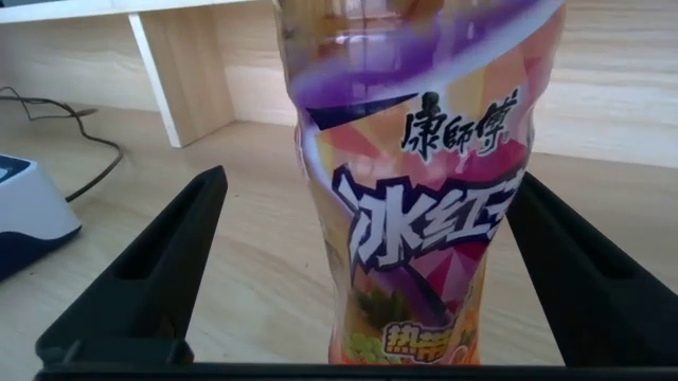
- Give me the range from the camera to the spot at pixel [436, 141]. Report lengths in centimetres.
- 6.9 cm
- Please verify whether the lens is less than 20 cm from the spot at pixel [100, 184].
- no
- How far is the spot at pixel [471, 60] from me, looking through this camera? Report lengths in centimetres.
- 6.1 cm
